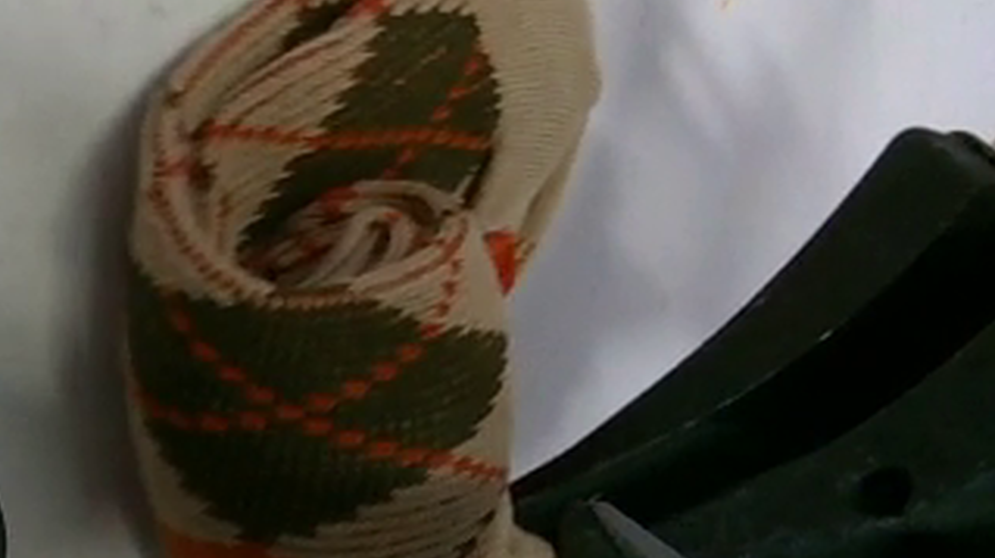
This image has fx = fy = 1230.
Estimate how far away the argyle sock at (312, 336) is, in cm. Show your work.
Physical span ≈ 4.6 cm
Edge pixels: (130, 319), (505, 356)
Span in the image = sqrt((505 - 130)^2 + (356 - 319)^2) = 377 px
Distance = focal length * physical span / span in the image = 1230 * 4.6 / 377 = 15.0 cm
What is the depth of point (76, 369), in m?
0.16
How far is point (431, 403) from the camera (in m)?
0.15
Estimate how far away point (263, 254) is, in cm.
15.7
